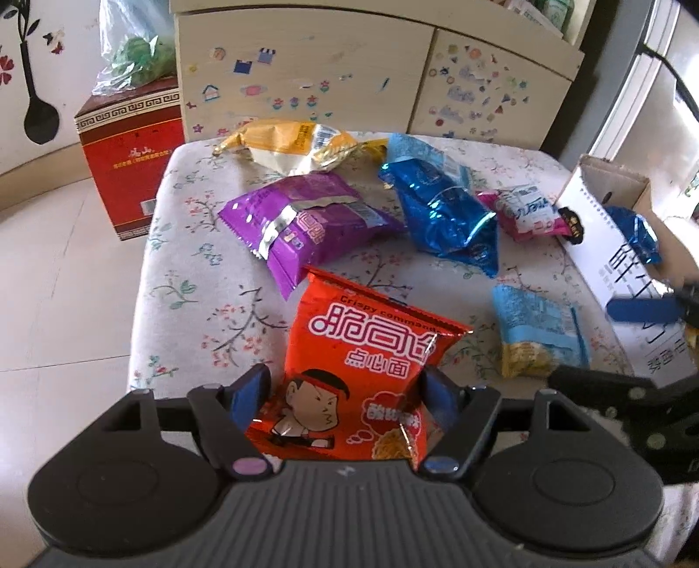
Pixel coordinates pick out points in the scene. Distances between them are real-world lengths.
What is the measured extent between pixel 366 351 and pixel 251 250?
0.382 ft

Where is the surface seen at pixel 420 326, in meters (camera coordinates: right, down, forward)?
(0.034, 0.015, 0.147)

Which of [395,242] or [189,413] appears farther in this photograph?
[395,242]

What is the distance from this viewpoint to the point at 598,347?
0.203 m

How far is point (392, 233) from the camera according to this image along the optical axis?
9.47 inches

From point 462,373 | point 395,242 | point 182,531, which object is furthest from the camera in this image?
point 395,242

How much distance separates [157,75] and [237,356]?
0.519m

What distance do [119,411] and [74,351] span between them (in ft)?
1.763

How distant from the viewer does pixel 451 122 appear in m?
0.372

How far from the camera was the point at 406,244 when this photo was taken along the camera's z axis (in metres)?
0.236

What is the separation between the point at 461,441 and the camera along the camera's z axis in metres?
0.067

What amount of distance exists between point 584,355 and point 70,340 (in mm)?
702

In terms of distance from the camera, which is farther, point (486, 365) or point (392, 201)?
point (392, 201)

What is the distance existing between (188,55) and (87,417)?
1.682ft

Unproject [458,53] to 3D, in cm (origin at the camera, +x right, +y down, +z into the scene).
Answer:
(13.2, -28.0, 28.7)

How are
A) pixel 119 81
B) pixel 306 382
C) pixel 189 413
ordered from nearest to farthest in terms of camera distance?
pixel 189 413 → pixel 306 382 → pixel 119 81

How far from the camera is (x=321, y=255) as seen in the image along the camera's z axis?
19.3 centimetres

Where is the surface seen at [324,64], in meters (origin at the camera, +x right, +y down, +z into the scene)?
(-0.022, -0.236, 0.274)

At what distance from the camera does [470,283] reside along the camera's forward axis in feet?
0.730

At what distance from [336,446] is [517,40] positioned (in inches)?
18.41

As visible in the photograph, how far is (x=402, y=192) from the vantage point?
0.204m

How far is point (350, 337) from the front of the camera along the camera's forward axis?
0.460 feet

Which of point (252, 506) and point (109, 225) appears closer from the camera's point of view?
point (252, 506)
